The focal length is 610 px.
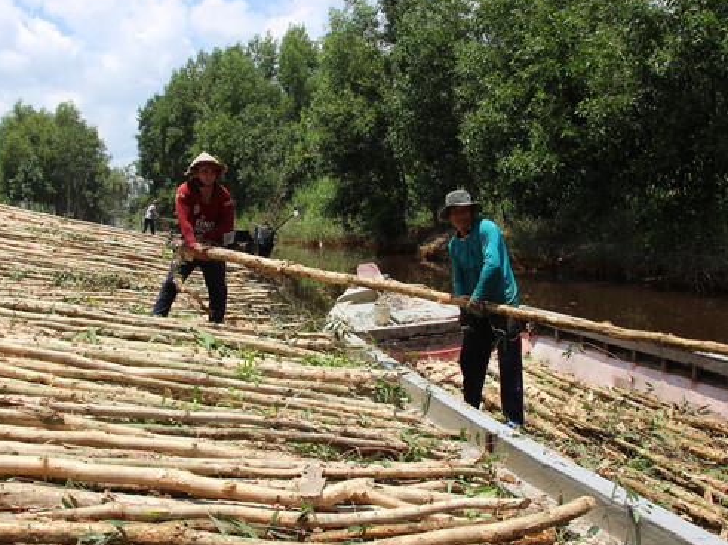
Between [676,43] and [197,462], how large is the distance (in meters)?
11.6

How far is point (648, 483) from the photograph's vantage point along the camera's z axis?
340 cm

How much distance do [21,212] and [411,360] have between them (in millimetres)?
7006

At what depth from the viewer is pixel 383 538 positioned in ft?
6.45

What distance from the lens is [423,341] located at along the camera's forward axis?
620cm

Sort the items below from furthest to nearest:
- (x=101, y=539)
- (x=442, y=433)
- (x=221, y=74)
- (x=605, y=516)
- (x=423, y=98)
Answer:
1. (x=221, y=74)
2. (x=423, y=98)
3. (x=442, y=433)
4. (x=605, y=516)
5. (x=101, y=539)

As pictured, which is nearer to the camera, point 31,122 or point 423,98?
point 423,98

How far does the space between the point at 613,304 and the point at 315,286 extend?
733 centimetres

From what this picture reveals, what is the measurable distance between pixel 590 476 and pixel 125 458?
196cm

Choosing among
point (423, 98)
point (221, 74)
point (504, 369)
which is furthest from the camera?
point (221, 74)

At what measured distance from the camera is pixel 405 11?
22.4 metres

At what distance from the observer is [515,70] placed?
1593 centimetres

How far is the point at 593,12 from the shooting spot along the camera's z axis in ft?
45.1

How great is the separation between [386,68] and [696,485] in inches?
827

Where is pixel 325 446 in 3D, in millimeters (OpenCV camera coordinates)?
(-169, 752, 2611)

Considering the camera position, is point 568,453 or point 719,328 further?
point 719,328

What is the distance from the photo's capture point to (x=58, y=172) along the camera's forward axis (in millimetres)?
46281

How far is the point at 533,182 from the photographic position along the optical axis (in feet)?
47.1

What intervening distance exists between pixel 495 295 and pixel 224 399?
200cm

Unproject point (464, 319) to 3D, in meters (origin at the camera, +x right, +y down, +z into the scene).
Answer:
(0.66, 0.31, 4.11)

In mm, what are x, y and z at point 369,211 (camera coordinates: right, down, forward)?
(201, -2415, 24029)

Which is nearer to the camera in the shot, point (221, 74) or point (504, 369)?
point (504, 369)

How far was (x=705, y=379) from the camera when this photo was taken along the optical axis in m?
5.07
